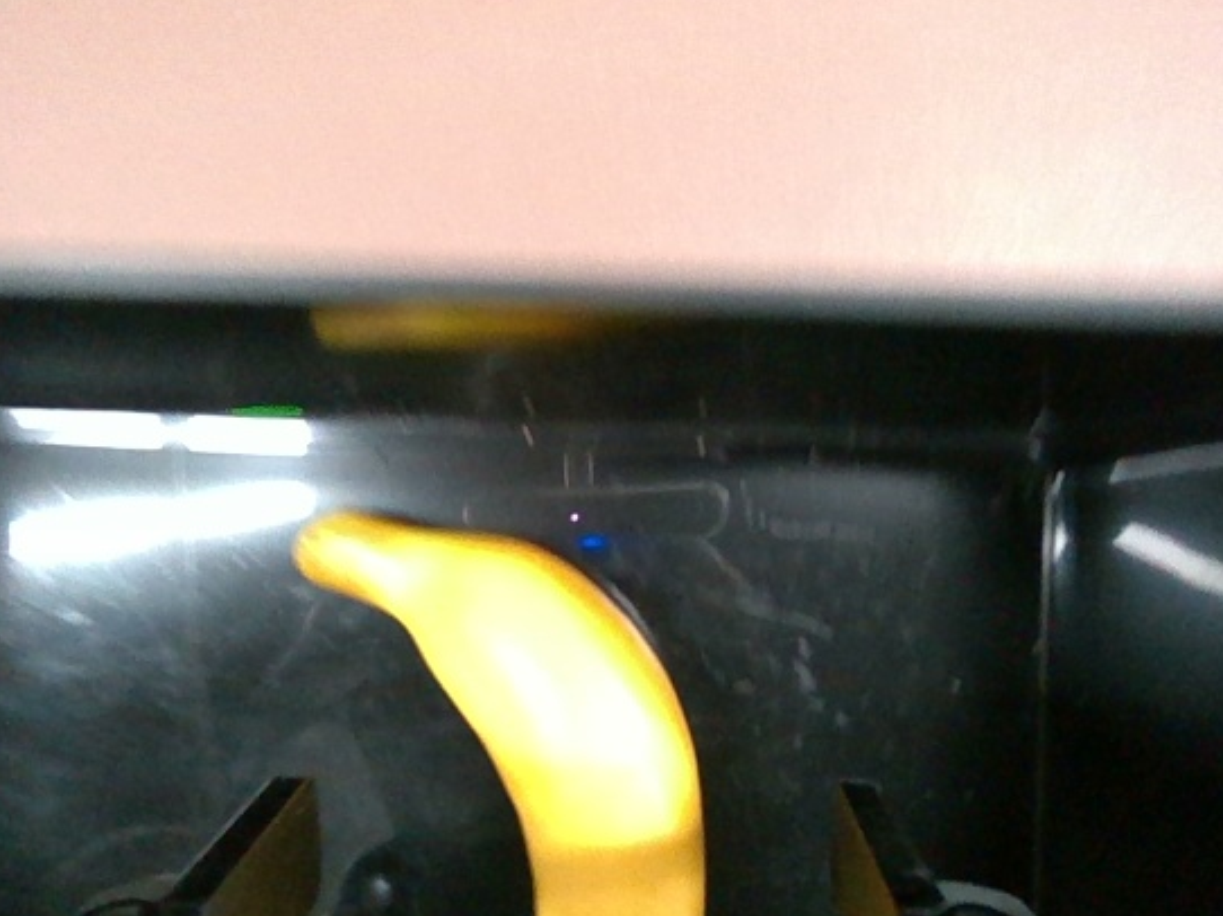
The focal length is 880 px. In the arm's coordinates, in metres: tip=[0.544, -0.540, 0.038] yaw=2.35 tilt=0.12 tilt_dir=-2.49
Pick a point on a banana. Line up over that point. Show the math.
Banana: pixel (540, 659)
Spot straight below the gripper: (575, 829)
Gap right in the image ~ -0.007 m
Gap up in the image ~ 0.032 m
Image right, in the arm's axes = (cos(yaw), sin(yaw)) = (cos(2.35), sin(2.35)) = (-0.703, 0.711)
Image up, in the arm's axes = (-sin(yaw), cos(yaw)) = (-0.711, -0.703)
Move = gap right * image right + gap up * image up = -0.007 * (-0.703, 0.711) + 0.032 * (-0.711, -0.703) = (-0.018, -0.027) m
Goal = tip + move = (0.544, -0.540) + (-0.018, -0.027) = (0.526, -0.567) m
Distance to move = sqrt((-0.018)**2 + (-0.027)**2) = 0.032 m
Lined up before moving (within 0.02 m)? 0.032 >= 0.02, so no
